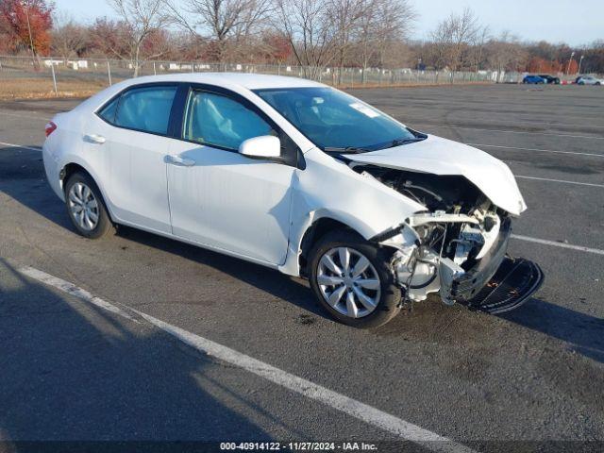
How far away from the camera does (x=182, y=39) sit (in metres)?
34.3

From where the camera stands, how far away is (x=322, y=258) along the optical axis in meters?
3.72

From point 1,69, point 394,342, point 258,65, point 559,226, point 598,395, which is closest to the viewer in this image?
point 598,395

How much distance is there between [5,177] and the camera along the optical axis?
8.09 metres

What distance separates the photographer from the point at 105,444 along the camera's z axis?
2537mm

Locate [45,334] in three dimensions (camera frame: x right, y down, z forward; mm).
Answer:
(-1798, 758, 3531)

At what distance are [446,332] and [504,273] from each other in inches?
33.5

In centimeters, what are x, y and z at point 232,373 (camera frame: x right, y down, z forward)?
(-43, 92, 314)

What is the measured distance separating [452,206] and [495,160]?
0.70 metres

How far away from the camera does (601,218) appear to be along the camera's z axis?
6.49 meters

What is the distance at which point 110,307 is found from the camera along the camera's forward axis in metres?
3.93

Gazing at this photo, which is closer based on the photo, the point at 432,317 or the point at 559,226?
the point at 432,317

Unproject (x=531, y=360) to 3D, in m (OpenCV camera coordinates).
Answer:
(1.52, 0.89, 3.33)

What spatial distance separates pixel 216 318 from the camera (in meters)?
3.82

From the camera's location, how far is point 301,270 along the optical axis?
393 centimetres

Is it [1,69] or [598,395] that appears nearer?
[598,395]

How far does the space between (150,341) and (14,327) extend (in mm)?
1033

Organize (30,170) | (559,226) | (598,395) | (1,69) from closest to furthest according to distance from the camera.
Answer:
(598,395), (559,226), (30,170), (1,69)

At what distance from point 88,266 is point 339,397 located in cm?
291

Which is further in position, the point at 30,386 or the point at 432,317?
the point at 432,317

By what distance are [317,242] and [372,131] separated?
4.18ft

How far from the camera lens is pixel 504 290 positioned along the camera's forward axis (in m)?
3.86

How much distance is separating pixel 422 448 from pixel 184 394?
53.4 inches
